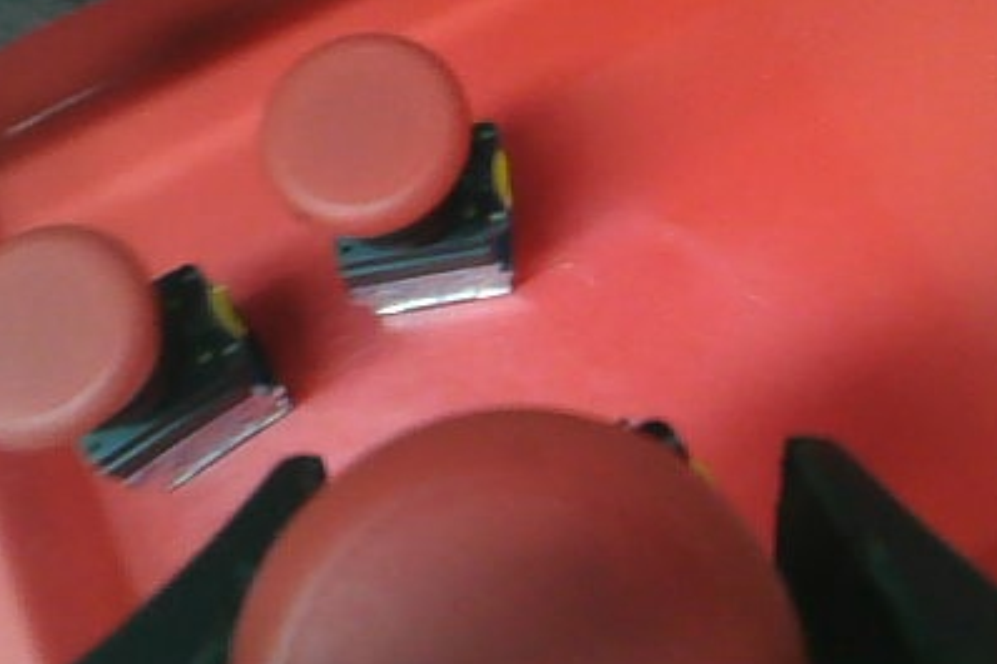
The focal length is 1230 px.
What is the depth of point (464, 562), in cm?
7.6
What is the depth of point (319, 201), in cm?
21.8
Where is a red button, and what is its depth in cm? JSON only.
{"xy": [366, 121], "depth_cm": 22.0}
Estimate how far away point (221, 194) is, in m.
0.30
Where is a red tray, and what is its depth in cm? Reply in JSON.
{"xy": [913, 66], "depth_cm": 29.3}
